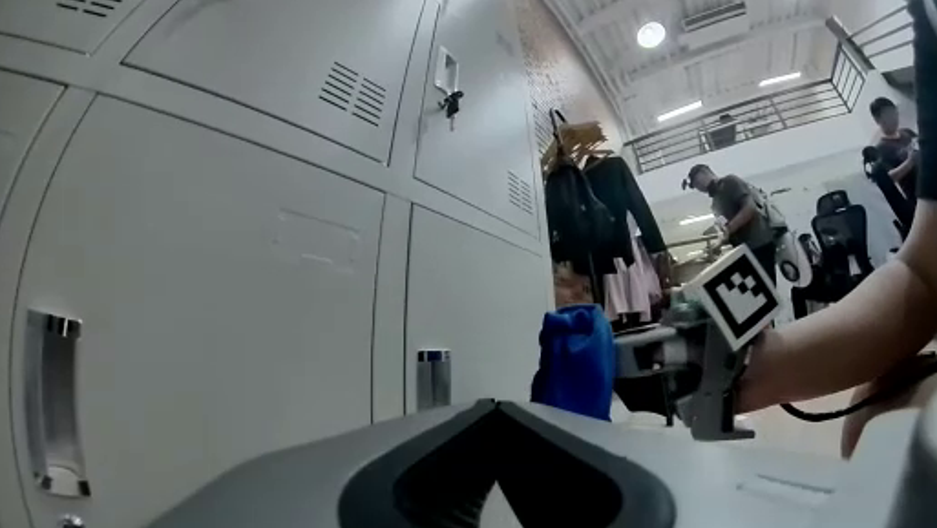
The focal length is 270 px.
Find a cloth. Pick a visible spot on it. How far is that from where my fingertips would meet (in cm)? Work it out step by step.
Where the fingertips would meet: pixel (514, 398), depth ≈ 11.0 cm
Cloth: pixel (572, 364), depth ≈ 20.3 cm
Forward = object depth − fingertip depth = 20.3 − 11.0 = 9.3 cm
Right of the fingertips ≈ 5.1 cm
Down from the fingertips ≈ 1.9 cm
Total distance = √(forward² + right² + down²) = √(9.3² + 5.1² + 1.9²) = 10.8 cm
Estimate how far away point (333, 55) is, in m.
0.22
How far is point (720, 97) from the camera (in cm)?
335.3
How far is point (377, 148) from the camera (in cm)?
24.9
